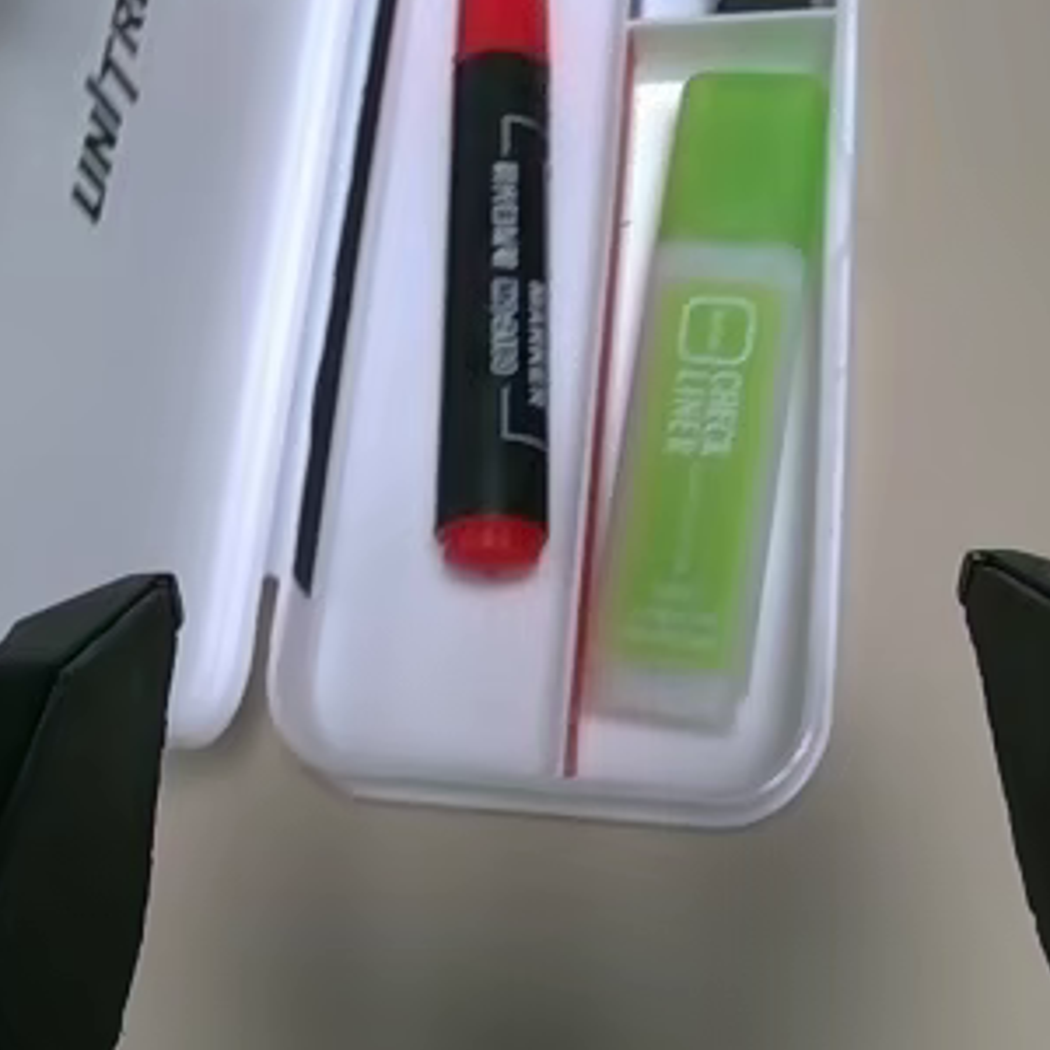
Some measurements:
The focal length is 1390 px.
Were the photo reflected across its vertical midline, where would the lid end up, right or left?
=> right
To drag the lid toward the centre of the photo, which way should it be pulled, left or right?
=> right
